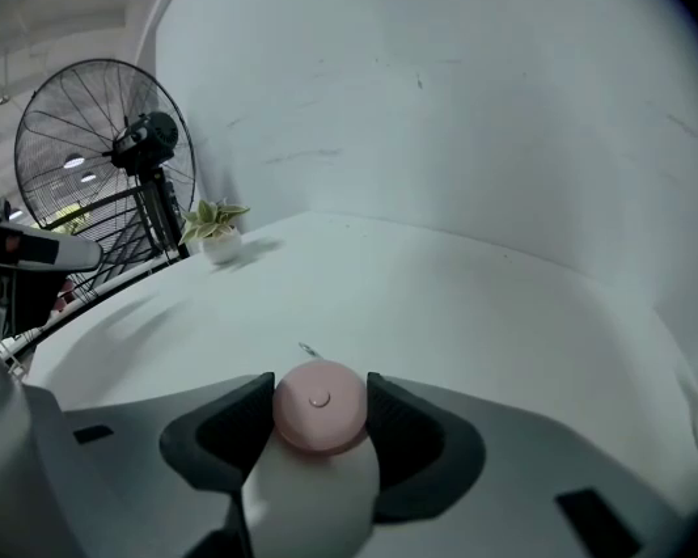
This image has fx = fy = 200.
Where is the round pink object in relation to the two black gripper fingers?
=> The round pink object is between the two black gripper fingers.
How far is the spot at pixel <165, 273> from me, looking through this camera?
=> 225 millimetres
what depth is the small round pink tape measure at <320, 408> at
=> 92 millimetres
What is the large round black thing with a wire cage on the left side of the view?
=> It is a large electric fan.
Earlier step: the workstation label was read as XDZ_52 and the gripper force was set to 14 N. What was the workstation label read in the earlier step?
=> XDZ_52
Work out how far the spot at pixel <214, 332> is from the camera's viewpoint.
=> 143 millimetres
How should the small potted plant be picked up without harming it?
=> Grip it gently by the pot and keep it upright, without squeezing the leaves.
